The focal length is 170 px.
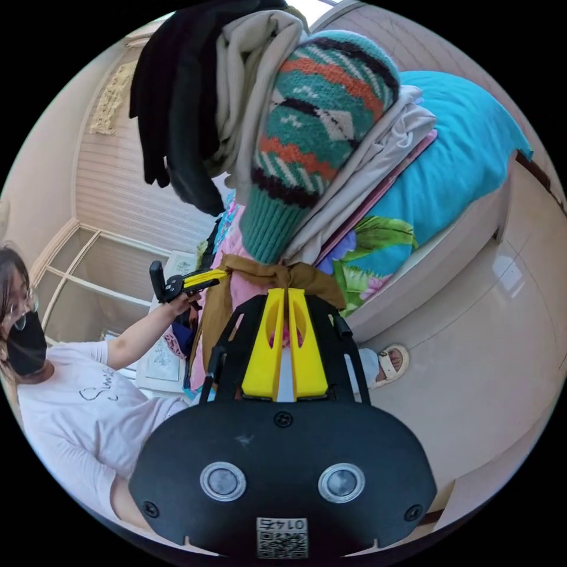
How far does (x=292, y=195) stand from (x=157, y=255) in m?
3.007

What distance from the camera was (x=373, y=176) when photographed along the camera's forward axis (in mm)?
209

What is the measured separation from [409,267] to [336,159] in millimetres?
222

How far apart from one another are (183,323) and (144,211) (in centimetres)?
199.7

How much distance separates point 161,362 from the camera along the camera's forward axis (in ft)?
4.693

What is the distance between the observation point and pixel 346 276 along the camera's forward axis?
0.994 ft

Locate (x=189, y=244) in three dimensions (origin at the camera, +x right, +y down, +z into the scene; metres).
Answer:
(-1.500, -0.699, 2.428)

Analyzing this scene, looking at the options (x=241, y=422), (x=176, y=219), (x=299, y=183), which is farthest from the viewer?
(x=176, y=219)

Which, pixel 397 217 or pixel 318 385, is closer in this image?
pixel 318 385

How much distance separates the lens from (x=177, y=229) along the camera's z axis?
2189 mm

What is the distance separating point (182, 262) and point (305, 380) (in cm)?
278.7

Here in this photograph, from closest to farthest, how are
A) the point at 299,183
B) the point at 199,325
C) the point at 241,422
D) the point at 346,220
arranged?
1. the point at 241,422
2. the point at 299,183
3. the point at 346,220
4. the point at 199,325

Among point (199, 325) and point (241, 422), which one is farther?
point (199, 325)

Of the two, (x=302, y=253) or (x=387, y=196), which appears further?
(x=302, y=253)

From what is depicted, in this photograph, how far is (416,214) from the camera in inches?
7.96

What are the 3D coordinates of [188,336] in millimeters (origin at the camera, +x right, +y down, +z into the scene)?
(-732, 383, 1150)

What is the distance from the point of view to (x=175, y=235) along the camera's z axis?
225.0 centimetres

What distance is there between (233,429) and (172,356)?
80.39 inches

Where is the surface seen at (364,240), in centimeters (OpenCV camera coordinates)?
(14.7, -8.3, 26.5)

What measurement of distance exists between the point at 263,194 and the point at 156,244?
295.5cm

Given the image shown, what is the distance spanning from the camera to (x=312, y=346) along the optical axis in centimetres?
7.5

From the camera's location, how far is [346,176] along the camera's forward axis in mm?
214

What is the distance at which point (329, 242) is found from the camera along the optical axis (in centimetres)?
30.2
